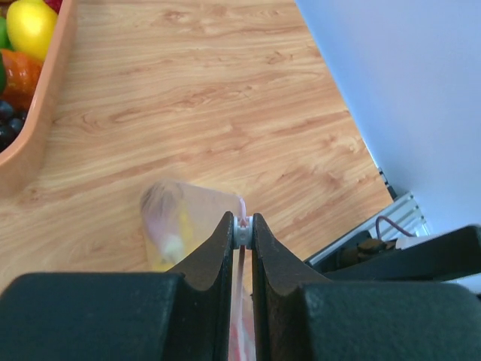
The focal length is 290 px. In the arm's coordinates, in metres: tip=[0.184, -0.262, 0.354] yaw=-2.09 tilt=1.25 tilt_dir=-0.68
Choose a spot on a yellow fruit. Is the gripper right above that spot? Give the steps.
Yellow fruit: at (31, 18)
Spot straight below the gripper: (243, 223)
Gap right in the picture: about -0.188 m
Gap up in the picture: about 0.280 m
Picture right, in the arm's axes = (cos(yaw), sin(yaw)) = (cos(-2.09), sin(-2.09)) = (-0.496, -0.868)
Picture up, in the arm's axes = (-sin(yaw), cos(yaw)) = (0.868, -0.496)
Move = gap right * picture right + gap up * picture up = -0.188 * (-0.496, -0.868) + 0.280 * (0.868, -0.496) = (0.336, 0.024) m
Target = tip + move = (0.184, -0.262) + (0.336, 0.024) = (0.520, -0.238) m
Length of the move = sqrt(0.336^2 + 0.024^2) = 0.337 m
Lined up (within 0.02 m)? 0.337 >= 0.02, so no
